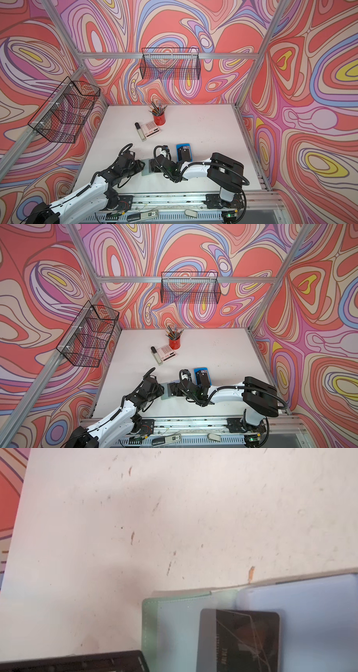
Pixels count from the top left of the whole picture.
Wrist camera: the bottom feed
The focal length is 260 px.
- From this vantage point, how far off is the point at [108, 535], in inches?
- 10.4 in.
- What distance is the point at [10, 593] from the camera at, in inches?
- 16.8 in.
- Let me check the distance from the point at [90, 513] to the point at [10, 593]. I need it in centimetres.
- 22.2 cm.
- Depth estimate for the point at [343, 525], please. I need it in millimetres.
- 119 mm.
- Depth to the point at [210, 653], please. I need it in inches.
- 5.8 in.
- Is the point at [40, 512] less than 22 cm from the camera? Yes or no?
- No.
